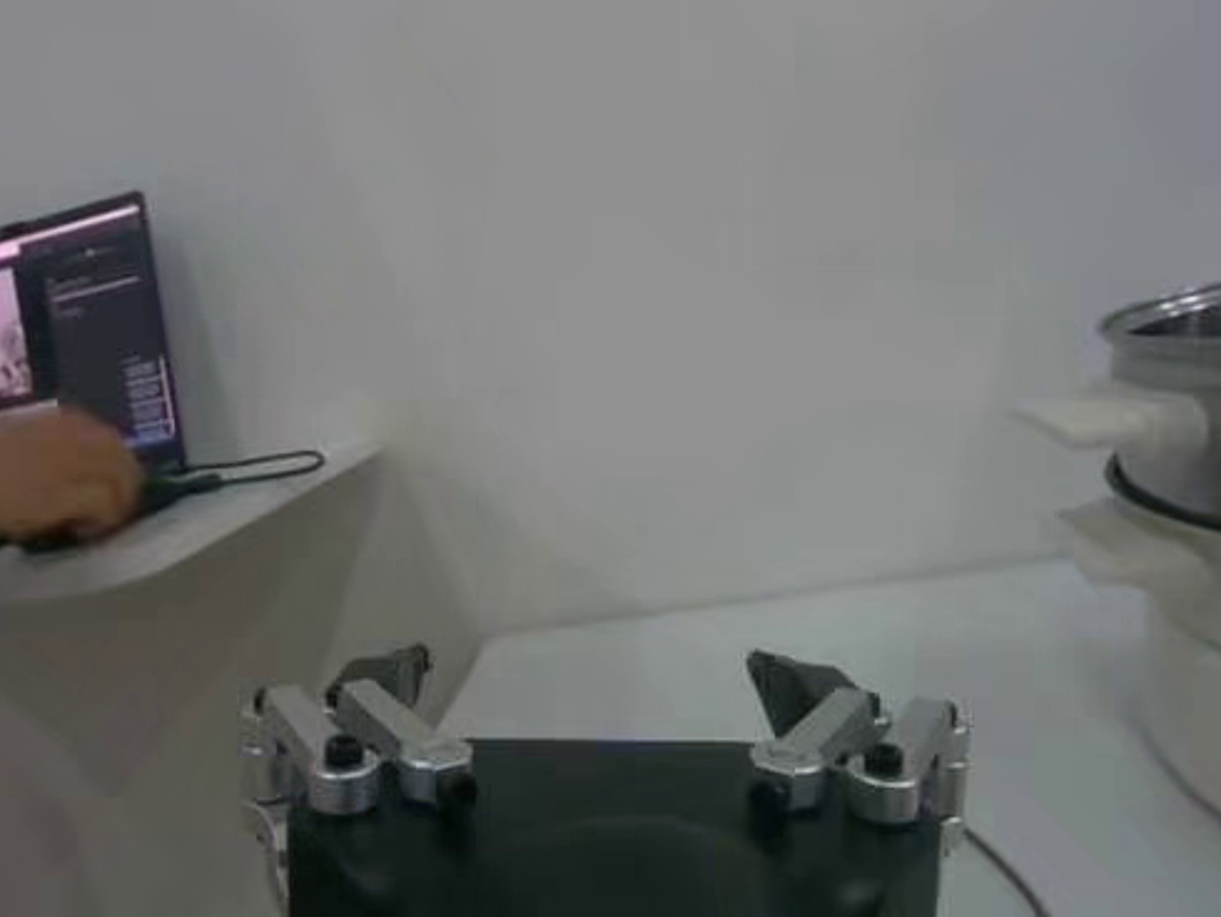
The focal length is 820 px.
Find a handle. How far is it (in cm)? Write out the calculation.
Position in the image: (1122, 554)
Edges: (1059, 513), (1192, 597)
Size in pixels = √((1192 − 1059)² + (597 − 513)²) = 157 px
Real size ≈ 7.2 cm
Depth = focal length × real size / size in pixels = 820 × 7.2 / 157 = 37.6 cm
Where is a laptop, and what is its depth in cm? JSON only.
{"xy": [3, 322], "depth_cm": 76.8}
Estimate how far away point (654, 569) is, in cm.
72.7
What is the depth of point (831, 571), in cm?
69.6
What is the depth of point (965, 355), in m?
0.645
